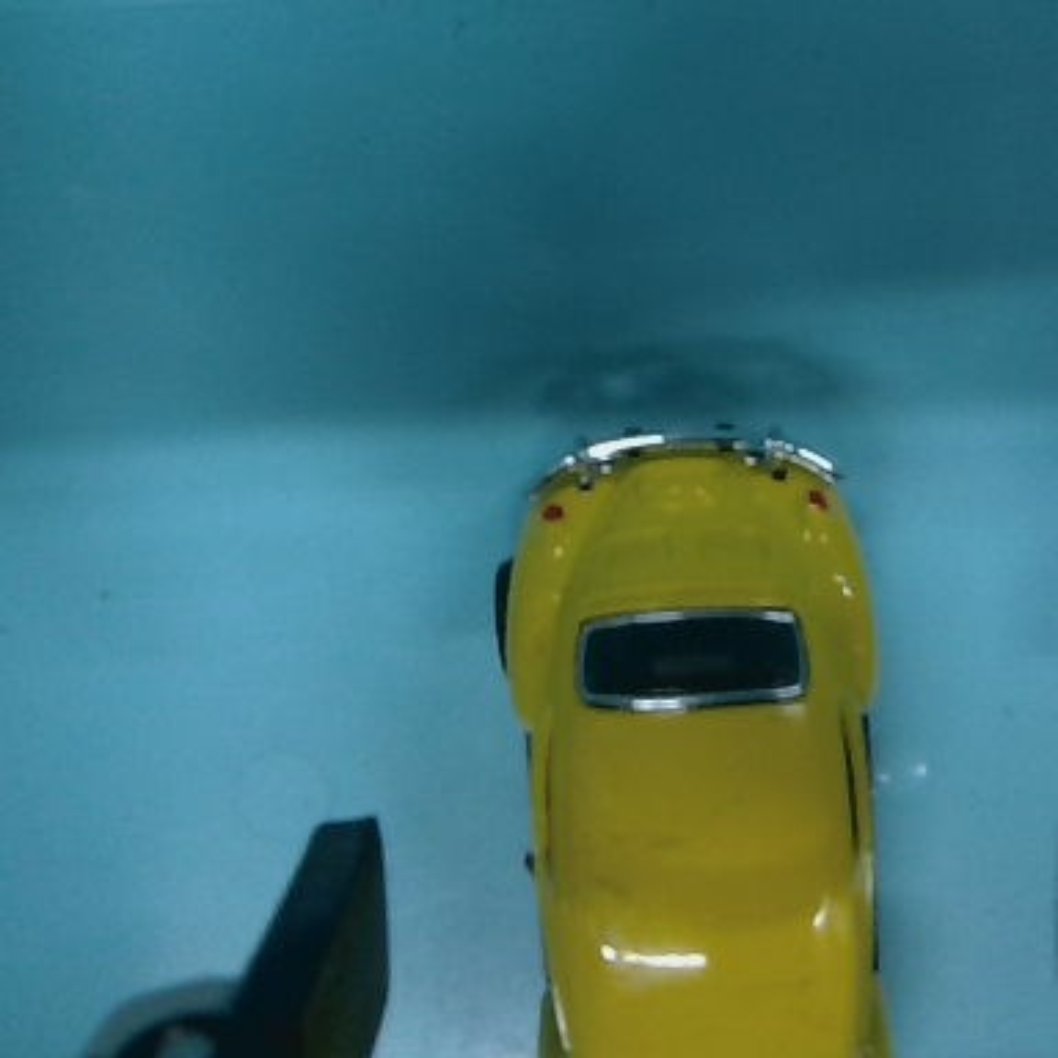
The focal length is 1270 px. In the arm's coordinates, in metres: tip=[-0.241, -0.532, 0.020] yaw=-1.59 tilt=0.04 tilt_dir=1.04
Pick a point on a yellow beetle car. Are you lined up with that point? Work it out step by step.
Yellow beetle car: at (681, 596)
Spot straight below the gripper: (720, 867)
Error right in the picture ≈ -0.005 m
Error up in the picture ≈ 0.037 m
Picture right, in the arm's axes = (cos(yaw), sin(yaw)) = (cos(-1.59), sin(-1.59)) = (-0.019, -1.000)
Picture up, in the arm's axes = (-sin(yaw), cos(yaw)) = (1.000, -0.019)
Move = error right × picture right + error up × picture up = -0.005 × (-0.019, -1.000) + 0.037 × (1.000, -0.019) = (0.037, 0.004) m
Target = tip + move = (-0.241, -0.532) + (0.037, 0.004) = (-0.204, -0.528) m
Distance to move = √(0.037² + 0.004²) = 0.037 m
Lined up (within 0.02 m)? 0.037 ≥ 0.02, so no
